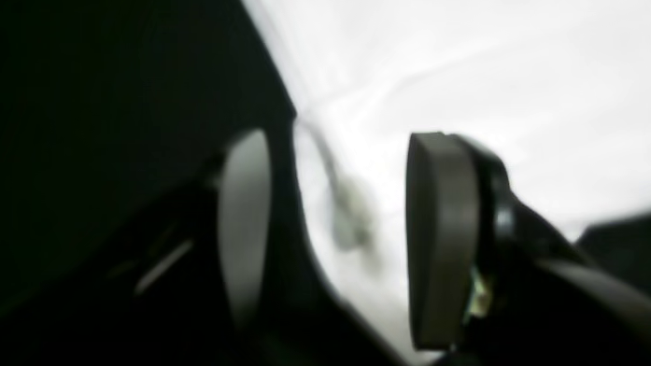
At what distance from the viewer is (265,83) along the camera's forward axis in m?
0.22

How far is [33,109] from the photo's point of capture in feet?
0.77

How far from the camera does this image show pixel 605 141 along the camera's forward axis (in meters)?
0.19

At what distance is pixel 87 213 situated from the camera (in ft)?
0.71

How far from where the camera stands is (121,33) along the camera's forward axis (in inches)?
9.38

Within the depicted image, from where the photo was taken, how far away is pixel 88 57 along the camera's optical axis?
0.779ft

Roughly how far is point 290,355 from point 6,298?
122mm

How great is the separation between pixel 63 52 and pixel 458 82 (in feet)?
0.58

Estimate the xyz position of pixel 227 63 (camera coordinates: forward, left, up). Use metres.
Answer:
(0.225, 0.042, 0.052)

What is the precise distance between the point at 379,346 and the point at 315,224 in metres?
0.05

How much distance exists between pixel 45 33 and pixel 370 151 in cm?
16.4

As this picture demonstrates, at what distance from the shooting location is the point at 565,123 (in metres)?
0.19

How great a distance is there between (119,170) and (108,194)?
0.01 m

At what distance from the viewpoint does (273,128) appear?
213mm

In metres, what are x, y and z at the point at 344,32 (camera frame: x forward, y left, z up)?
(0.221, -0.008, 0.064)

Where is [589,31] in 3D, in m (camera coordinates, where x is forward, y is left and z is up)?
(0.203, -0.107, 0.061)

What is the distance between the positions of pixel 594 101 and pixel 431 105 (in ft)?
0.21

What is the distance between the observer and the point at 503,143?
0.20 meters
